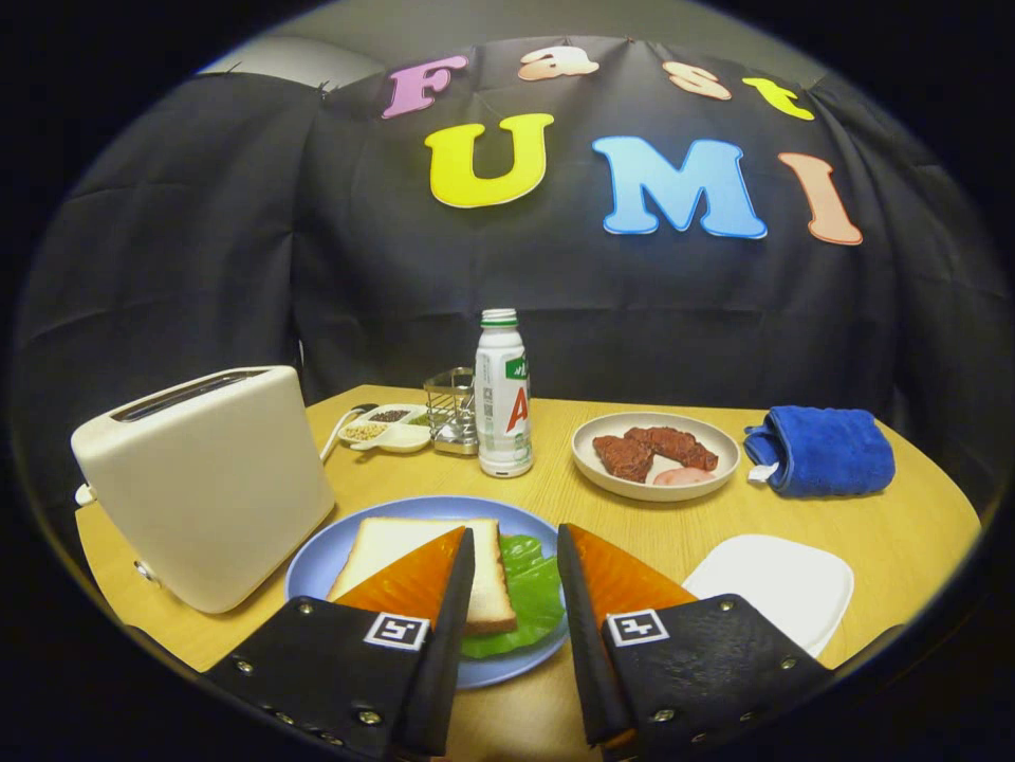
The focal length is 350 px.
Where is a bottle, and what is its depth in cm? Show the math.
Position in the image: (503, 396)
Edges: (474, 395), (528, 391)
Size in the image = sqrt((528 - 474)^2 + (395 - 391)^2) = 54 px
Actual size: about 5.8 cm
Depth = focal length * actual size / size in the image = 350 * 5.8 / 54 = 37.6 cm
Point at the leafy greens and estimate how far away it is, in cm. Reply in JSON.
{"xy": [530, 593], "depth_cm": 18.5}
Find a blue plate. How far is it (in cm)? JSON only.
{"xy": [323, 549], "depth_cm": 22.2}
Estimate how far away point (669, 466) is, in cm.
37.6
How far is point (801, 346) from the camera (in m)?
0.551
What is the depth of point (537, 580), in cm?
19.7
